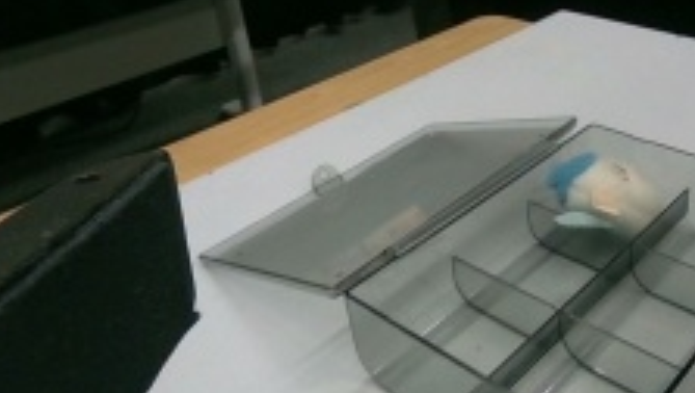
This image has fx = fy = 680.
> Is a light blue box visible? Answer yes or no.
no
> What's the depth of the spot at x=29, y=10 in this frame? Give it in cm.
194.9 cm
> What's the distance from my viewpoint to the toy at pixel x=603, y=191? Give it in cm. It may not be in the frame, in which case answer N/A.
30.4 cm
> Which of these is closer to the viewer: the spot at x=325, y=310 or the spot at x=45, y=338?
the spot at x=45, y=338
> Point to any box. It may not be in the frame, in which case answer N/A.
x=590, y=300
